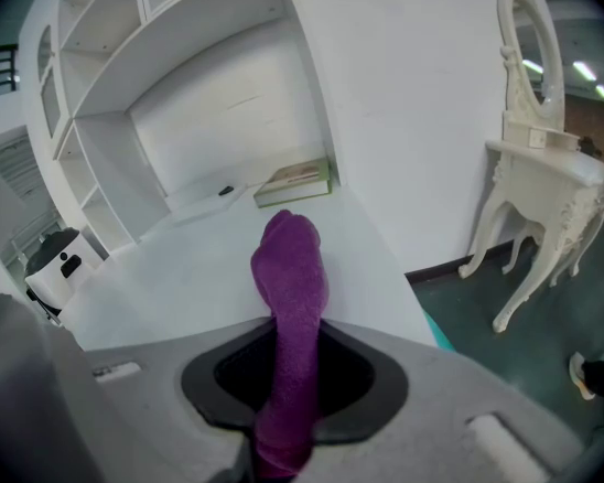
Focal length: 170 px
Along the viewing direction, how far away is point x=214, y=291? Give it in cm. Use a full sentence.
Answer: From the viewpoint of this photo, point x=214, y=291 is 17.9 cm away.
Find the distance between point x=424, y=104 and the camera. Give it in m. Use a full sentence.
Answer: The depth of point x=424, y=104 is 0.374 m.
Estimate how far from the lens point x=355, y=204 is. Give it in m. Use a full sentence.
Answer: Point x=355, y=204 has a depth from the camera of 0.254 m.
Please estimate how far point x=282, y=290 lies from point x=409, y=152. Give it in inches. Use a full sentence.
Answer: A string stretched from point x=282, y=290 to point x=409, y=152 would measure 25.9 in.
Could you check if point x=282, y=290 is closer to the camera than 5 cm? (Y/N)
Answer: N.
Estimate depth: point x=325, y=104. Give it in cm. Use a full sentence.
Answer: Seen from the camera, point x=325, y=104 lies at a depth of 23.5 cm.
